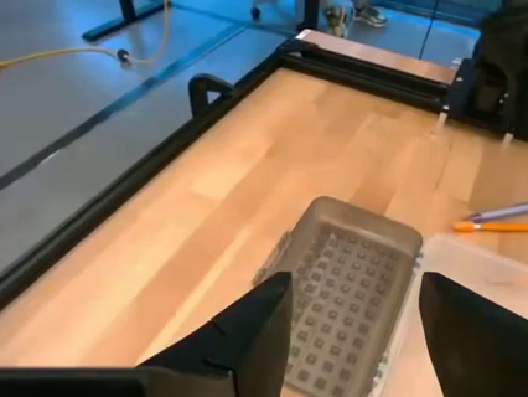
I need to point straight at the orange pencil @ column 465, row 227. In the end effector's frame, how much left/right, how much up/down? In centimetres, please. Right 17.4 centimetres / down 11.8 centimetres
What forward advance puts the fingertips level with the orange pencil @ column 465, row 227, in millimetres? 380 millimetres
